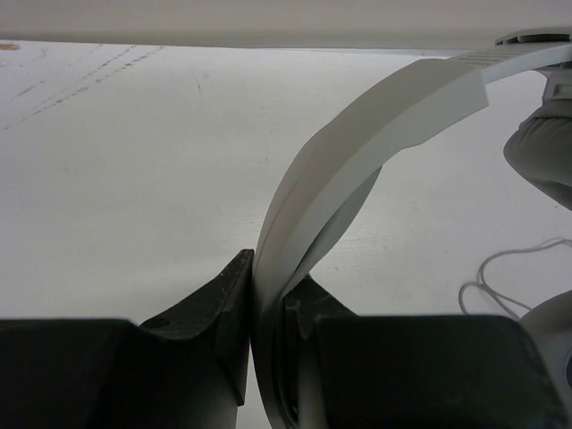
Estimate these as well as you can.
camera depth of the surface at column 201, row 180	0.452 meters
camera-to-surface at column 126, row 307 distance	0.403 meters
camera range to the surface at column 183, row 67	0.478 meters
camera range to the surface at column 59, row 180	0.414 meters
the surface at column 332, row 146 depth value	0.099 meters
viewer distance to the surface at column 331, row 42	0.545 meters
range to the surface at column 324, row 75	0.526 meters
